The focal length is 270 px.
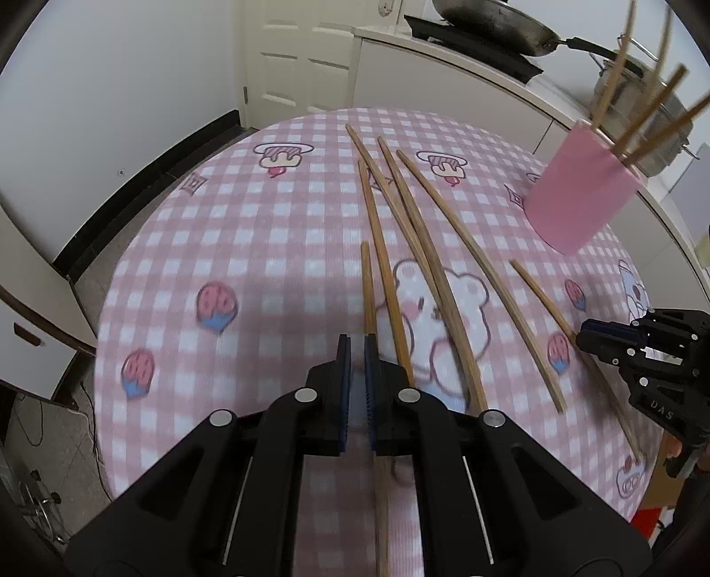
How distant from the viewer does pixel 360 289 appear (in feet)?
0.528

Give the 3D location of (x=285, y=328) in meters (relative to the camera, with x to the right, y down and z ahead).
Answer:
(-0.039, 0.030, 0.143)

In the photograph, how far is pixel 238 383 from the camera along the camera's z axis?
123 millimetres

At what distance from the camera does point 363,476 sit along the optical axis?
107mm

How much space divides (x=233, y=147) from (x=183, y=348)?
0.187 metres

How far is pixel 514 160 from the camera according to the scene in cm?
27.7

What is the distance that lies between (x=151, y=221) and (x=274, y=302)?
12.6 cm

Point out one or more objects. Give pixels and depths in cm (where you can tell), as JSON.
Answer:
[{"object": "white counter", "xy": [466, 61], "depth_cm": 33.1}, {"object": "pink checked cloth", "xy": [249, 248], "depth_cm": 16.6}, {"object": "black pan", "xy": [493, 22]}, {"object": "pink cup", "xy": [581, 195], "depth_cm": 15.9}, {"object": "steel pot", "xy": [673, 115]}]

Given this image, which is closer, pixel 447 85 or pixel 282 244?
pixel 282 244

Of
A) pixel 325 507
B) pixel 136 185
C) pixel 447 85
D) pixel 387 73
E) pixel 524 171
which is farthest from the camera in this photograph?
pixel 136 185

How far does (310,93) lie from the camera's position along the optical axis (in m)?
1.070

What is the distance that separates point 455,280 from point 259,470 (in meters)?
0.158

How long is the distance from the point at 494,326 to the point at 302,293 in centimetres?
12.1

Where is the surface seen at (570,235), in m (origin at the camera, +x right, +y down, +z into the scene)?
(0.191, -0.034, 0.189)

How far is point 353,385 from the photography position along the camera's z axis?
0.133 meters

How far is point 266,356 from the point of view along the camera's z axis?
133 mm

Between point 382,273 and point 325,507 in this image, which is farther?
point 382,273

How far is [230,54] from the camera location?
3.280 ft
